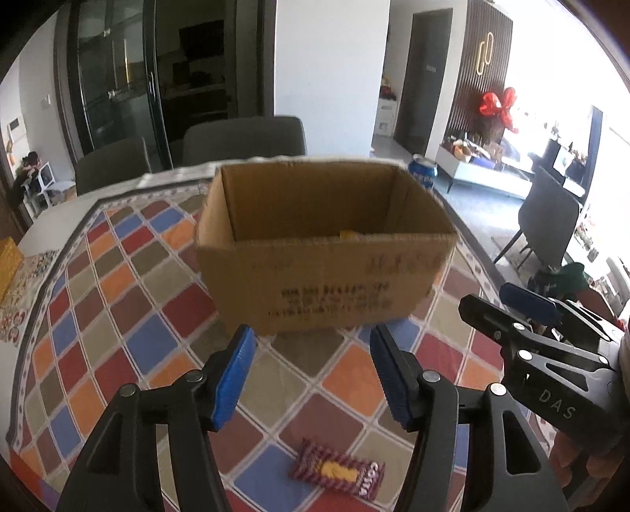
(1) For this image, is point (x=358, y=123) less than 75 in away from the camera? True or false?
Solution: true
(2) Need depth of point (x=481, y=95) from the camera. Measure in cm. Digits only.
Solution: 151.9
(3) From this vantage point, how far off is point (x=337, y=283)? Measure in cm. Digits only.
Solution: 21.3
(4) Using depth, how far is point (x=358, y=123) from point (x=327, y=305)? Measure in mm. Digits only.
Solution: 1368
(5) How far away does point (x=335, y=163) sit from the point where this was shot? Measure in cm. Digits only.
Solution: 27.3
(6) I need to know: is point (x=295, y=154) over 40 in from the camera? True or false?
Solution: false
